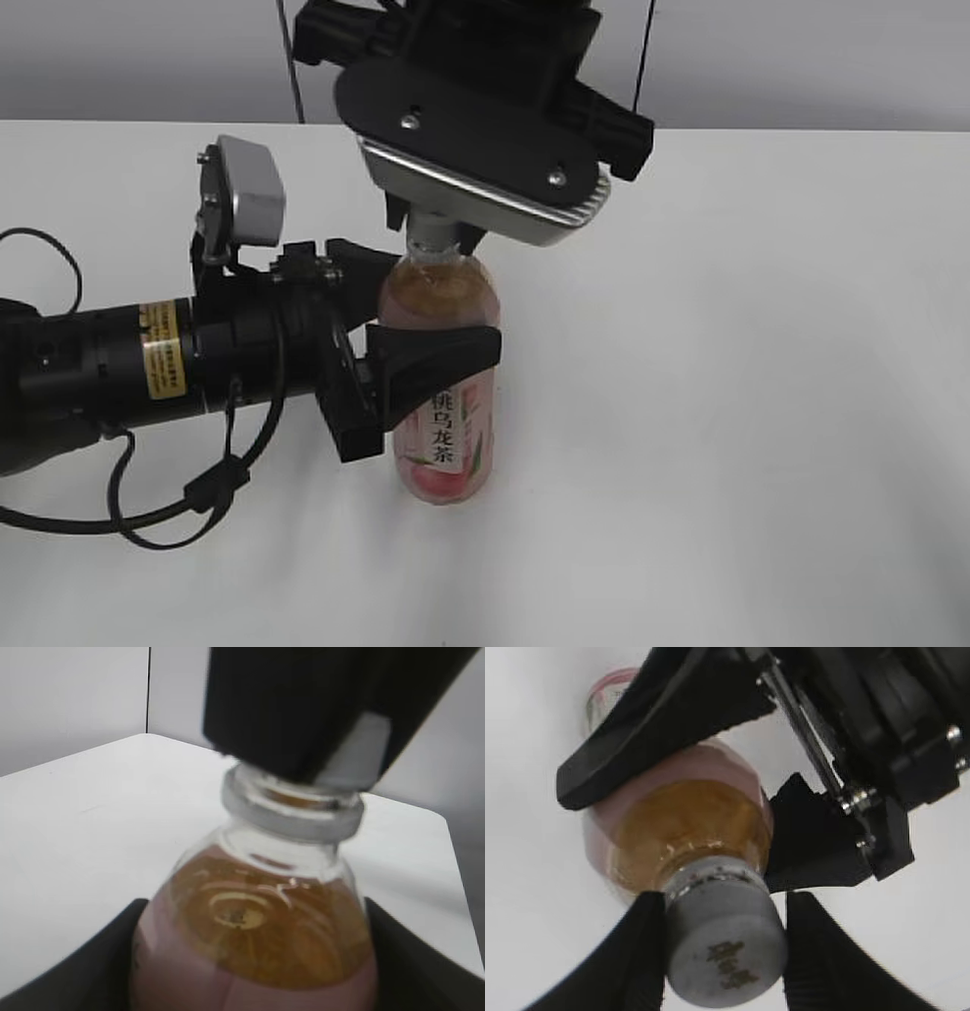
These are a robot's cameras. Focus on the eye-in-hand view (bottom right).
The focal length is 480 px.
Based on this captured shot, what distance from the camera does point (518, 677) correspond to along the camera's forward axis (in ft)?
0.897

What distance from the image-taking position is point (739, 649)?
124mm

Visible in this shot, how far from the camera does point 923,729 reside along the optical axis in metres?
0.123

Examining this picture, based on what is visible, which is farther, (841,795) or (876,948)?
(876,948)

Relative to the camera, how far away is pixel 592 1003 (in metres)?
0.074

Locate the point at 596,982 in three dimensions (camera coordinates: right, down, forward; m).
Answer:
(-0.022, 0.026, 0.080)

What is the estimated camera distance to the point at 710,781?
13.8cm

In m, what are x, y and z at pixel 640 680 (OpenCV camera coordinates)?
(-0.027, -0.046, 0.149)

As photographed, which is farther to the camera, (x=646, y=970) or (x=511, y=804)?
(x=511, y=804)

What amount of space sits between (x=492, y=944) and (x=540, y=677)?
0.184 metres

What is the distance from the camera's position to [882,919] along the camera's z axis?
0.436 m

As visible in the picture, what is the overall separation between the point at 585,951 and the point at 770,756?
7.81 inches

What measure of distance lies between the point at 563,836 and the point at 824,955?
0.263 metres

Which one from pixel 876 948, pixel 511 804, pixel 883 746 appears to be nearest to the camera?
pixel 883 746

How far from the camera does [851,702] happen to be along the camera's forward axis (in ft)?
0.409

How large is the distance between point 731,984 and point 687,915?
0.019 metres

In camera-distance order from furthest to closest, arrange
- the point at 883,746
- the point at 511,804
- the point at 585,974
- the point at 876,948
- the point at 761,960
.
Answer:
the point at 876,948
the point at 511,804
the point at 883,746
the point at 761,960
the point at 585,974

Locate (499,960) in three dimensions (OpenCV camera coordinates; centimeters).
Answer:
(-16.0, 9.2, 34.1)

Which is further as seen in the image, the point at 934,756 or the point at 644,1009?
the point at 934,756

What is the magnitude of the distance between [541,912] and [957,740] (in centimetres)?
29.5

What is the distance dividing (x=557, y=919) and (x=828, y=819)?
23.4 centimetres

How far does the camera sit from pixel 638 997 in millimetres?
90

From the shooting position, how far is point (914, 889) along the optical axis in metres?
0.433
